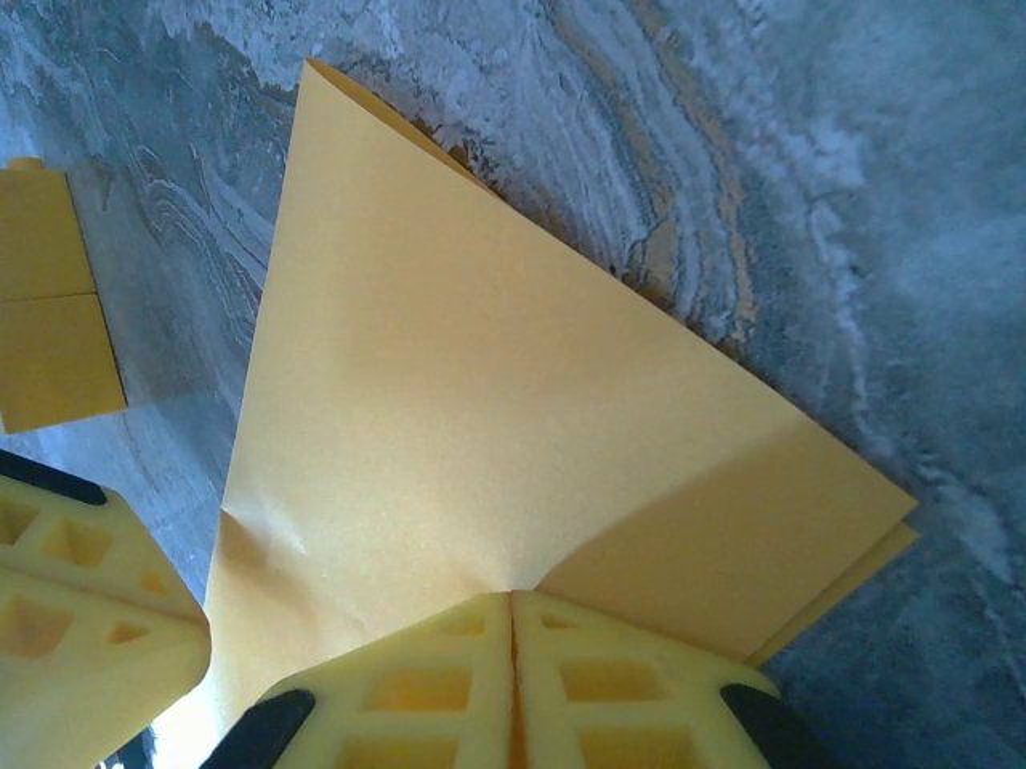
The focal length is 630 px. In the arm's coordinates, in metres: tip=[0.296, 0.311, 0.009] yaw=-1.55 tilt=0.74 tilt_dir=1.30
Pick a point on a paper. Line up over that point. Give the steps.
Paper: at (475, 417)
Going straight down, the gripper lands at: (523, 621)
Offset right in the image ≈ -0.005 m
Offset up in the image ≈ 0.032 m
Image right, in the arm's axes = (cos(yaw), sin(yaw)) = (cos(-1.55), sin(-1.55)) = (0.021, -1.000)
Image up, in the arm's axes = (-sin(yaw), cos(yaw)) = (1.000, 0.021)
Move = offset right × image right + offset up × image up = -0.005 × (0.021, -1.000) + 0.032 × (1.000, 0.021) = (0.032, 0.006) m
New position = tip + move = (0.296, 0.311) + (0.032, 0.006) = (0.328, 0.317) m
Distance to move = √(0.032² + 0.006²) = 0.033 m
Lined up to begin with (within 0.02 m)? 0.033 ≥ 0.02, so no
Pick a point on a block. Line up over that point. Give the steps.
Block: at (58, 375)
Going straight down, the gripper lands at: (523, 621)
Offset right in the image ≈ -0.182 m
Offset up in the image ≈ 0.016 m
Image right, in the arm's axes = (cos(yaw), sin(yaw)) = (cos(-1.55), sin(-1.55)) = (0.021, -1.000)
Image up, in the arm's axes = (-sin(yaw), cos(yaw)) = (1.000, 0.021)
Move = offset right × image right + offset up × image up = -0.182 × (0.021, -1.000) + 0.016 × (1.000, 0.021) = (0.012, 0.182) m
New position = tip + move = (0.296, 0.311) + (0.012, 0.182) = (0.308, 0.493) m
Distance to move = √(0.012² + 0.182²) = 0.182 m
Lined up to begin with (within 0.02 m)? 0.182 ≥ 0.02, so no
